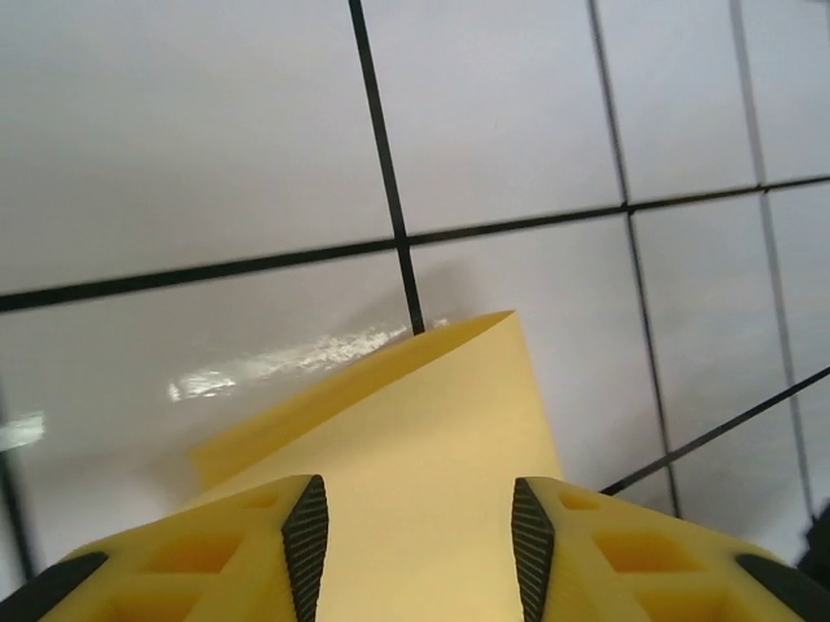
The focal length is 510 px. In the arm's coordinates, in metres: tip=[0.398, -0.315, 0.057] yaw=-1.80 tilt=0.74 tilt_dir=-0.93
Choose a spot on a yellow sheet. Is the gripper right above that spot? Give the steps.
Yellow sheet: pixel (419, 437)
Spot straight below the gripper: (331, 458)
Error right in the image ≈ 0.026 m
Error up in the image ≈ 0.004 m
Image right, in the arm's axes = (cos(yaw), sin(yaw)) = (cos(-1.80), sin(-1.80)) = (-0.227, -0.974)
Image up, in the arm's axes = (-sin(yaw), cos(yaw)) = (0.974, -0.227)
Move = error right × image right + error up × image up = 0.026 × (-0.227, -0.974) + 0.004 × (0.974, -0.227) = (-0.002, -0.026) m
New position = tip + move = (0.398, -0.315) + (-0.002, -0.026) = (0.396, -0.341) m
Distance to move = √((-0.002)² + (-0.026)²) = 0.026 m
Lined up (within 0.02 m)? 0.026 ≥ 0.02, so no
